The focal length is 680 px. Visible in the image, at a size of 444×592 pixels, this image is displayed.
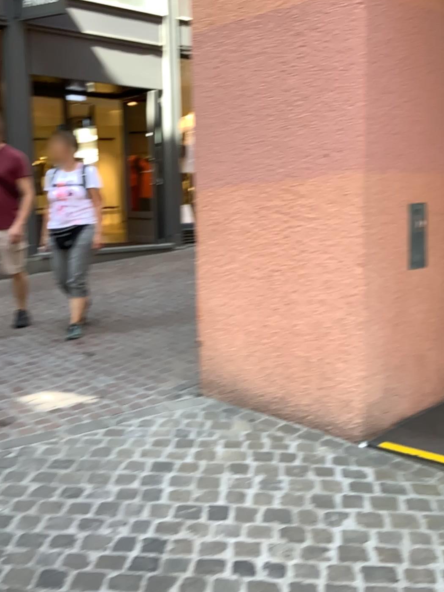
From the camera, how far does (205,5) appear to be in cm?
316

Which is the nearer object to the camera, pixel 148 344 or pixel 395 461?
pixel 395 461

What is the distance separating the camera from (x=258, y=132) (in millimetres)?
3077

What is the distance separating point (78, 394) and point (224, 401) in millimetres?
814

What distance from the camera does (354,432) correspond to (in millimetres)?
3021

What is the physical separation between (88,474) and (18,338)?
2.49 metres

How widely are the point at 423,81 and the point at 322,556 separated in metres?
2.14

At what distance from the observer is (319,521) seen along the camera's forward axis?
7.78 feet

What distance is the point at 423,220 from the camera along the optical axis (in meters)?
3.21

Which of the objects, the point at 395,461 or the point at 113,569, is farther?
the point at 395,461

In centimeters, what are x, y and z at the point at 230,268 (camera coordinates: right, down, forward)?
(4, -14, 330)

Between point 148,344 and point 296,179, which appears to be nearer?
point 296,179

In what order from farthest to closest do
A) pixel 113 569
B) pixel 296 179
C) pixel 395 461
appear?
pixel 296 179 → pixel 395 461 → pixel 113 569

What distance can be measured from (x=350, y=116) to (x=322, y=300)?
80cm

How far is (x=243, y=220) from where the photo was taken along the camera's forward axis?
3212 millimetres

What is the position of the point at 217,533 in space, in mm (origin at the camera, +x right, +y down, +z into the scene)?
(-13, 793, 2321)

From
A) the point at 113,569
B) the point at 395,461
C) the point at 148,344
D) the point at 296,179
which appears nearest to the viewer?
the point at 113,569

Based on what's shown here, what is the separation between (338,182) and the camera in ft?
9.36

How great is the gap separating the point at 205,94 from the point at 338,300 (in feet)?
3.89

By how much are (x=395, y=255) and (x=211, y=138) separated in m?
1.03

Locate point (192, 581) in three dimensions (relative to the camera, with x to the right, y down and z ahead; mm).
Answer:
(-87, 852, 2089)

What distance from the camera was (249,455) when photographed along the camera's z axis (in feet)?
9.38

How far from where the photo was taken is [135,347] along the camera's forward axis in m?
4.55
